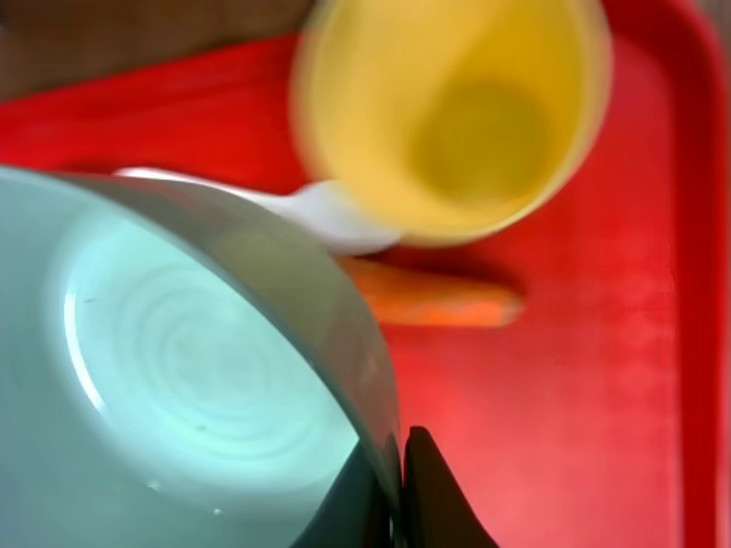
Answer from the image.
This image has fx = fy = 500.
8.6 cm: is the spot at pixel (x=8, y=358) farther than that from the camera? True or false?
True

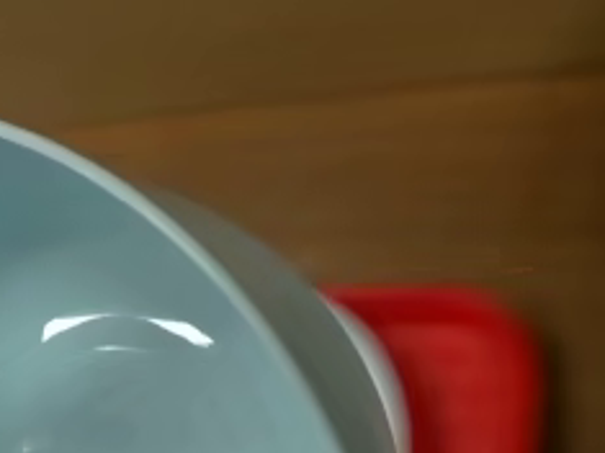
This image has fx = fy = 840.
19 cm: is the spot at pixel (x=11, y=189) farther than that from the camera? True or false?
False

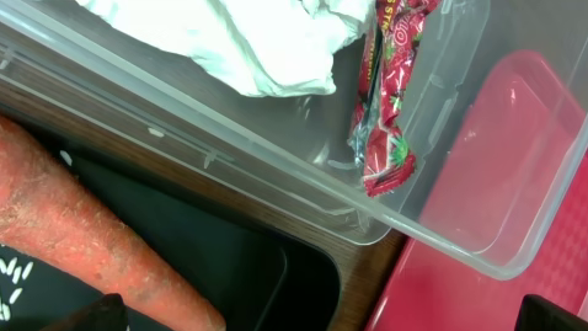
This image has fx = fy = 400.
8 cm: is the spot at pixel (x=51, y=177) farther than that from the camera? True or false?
True

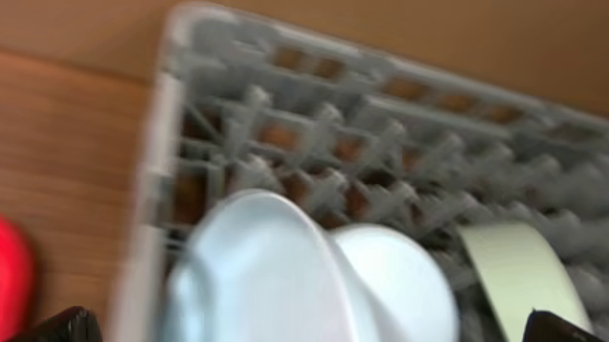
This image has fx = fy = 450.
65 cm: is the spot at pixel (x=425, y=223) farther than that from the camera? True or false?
False

